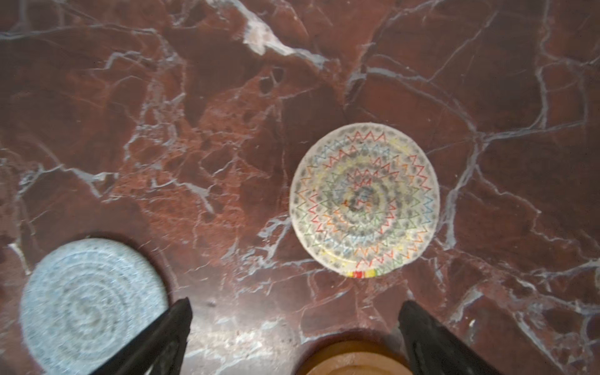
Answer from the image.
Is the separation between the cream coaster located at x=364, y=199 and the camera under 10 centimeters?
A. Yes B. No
B. No
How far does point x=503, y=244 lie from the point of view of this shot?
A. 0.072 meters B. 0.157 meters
B. 0.157 meters
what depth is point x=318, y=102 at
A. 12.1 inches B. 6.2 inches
B. 6.2 inches
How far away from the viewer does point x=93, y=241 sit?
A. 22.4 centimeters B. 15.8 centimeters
B. 15.8 centimeters
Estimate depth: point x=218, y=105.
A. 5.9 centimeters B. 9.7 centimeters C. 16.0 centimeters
C. 16.0 centimeters
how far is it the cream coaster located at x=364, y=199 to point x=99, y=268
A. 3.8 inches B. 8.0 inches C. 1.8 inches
B. 8.0 inches
